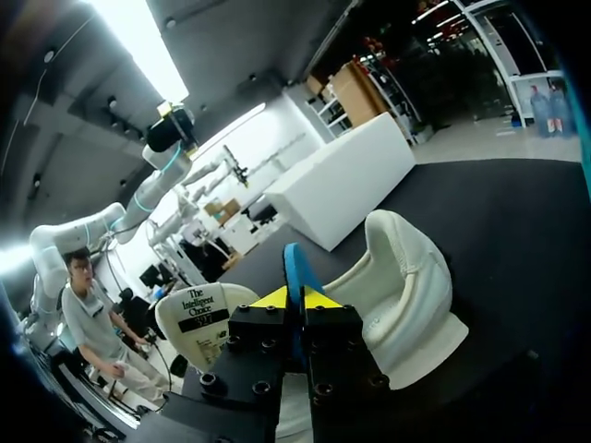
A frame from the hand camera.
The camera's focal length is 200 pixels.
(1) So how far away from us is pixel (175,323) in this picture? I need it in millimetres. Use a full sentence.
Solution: From the look of it, pixel (175,323) is 90 millimeters from the camera.
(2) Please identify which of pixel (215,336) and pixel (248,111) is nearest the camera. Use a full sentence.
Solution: Between pixel (215,336) and pixel (248,111), the lens is nearest to pixel (215,336).
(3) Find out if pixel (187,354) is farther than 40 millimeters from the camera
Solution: yes
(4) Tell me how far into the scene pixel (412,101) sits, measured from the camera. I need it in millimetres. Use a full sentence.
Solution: The estimated depth of pixel (412,101) from the camera is 2488 millimeters.
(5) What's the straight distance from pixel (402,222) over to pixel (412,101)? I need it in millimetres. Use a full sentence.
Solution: Pixel (402,222) and pixel (412,101) sit about 3650 millimeters from each other.
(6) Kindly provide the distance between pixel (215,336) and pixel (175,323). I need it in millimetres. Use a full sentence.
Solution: Pixel (215,336) and pixel (175,323) are 29 millimeters apart.
